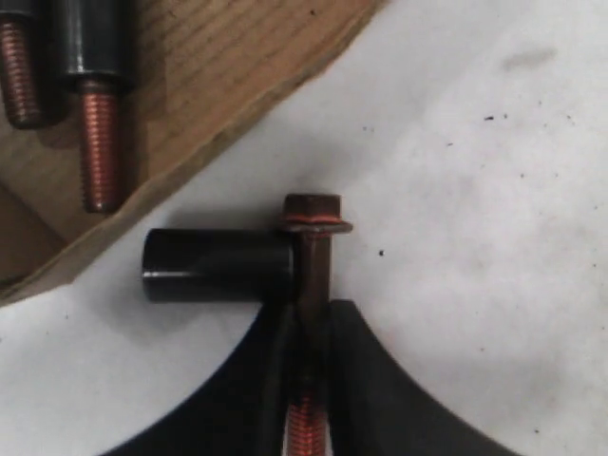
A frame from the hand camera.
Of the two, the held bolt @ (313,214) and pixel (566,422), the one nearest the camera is the held bolt @ (313,214).
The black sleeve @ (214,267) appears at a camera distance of 10.6 cm.
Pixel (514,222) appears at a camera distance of 13.4 cm.
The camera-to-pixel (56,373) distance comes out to 11.4 cm.
